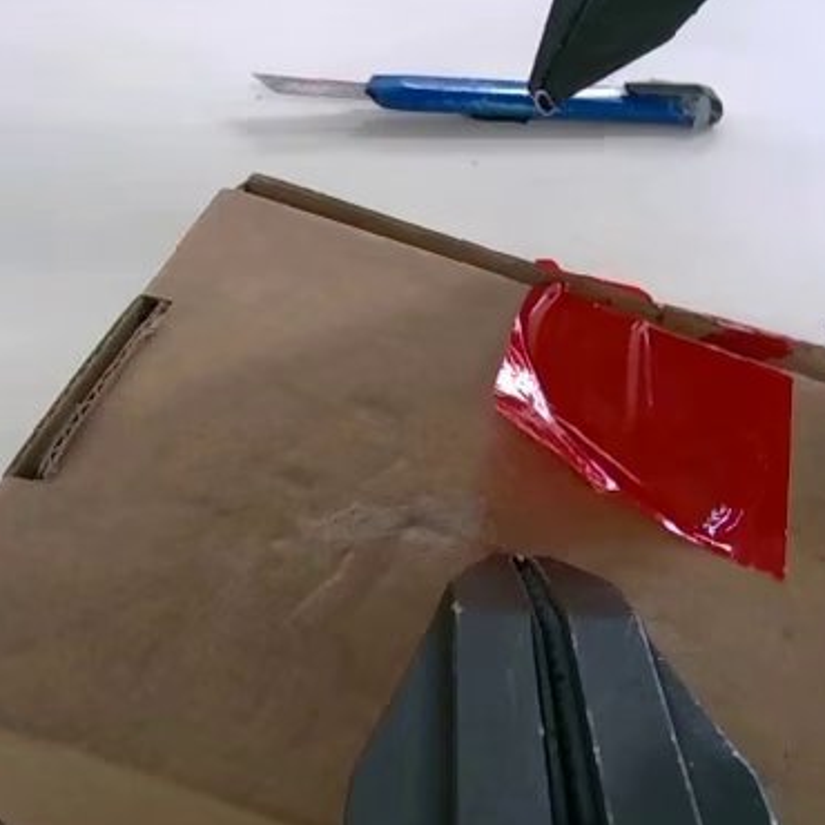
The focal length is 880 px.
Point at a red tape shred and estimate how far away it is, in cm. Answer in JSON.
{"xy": [667, 420], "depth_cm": 12.2}
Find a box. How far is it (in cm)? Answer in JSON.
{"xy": [146, 661], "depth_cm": 9.3}
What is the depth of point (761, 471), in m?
0.119
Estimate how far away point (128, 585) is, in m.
0.097
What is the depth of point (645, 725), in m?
0.063
